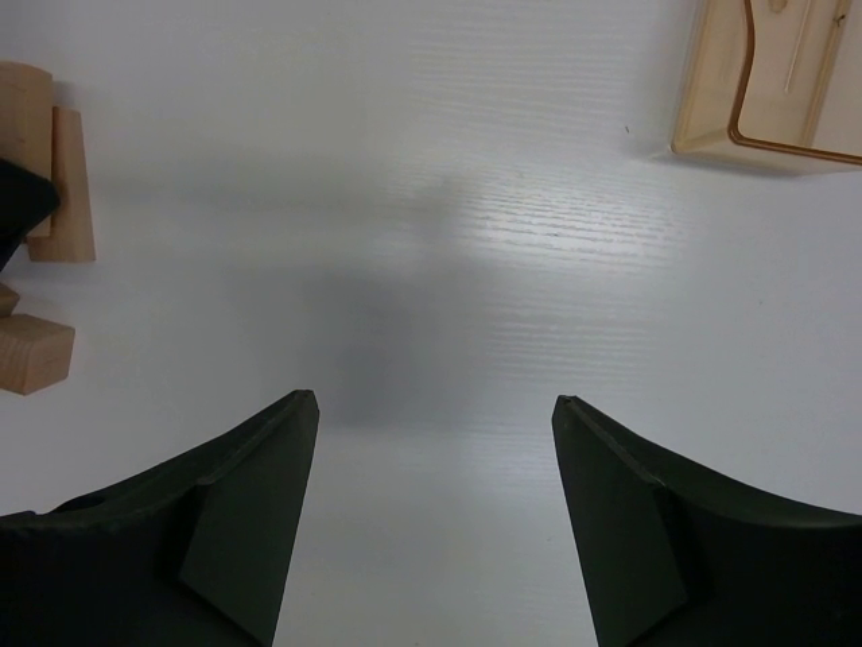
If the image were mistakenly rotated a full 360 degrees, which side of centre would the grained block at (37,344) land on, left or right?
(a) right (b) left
b

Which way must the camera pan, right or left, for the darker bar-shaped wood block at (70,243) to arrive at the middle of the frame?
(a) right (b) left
b

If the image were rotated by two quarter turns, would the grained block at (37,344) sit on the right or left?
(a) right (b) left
a

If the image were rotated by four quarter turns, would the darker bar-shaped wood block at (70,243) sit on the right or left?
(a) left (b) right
a

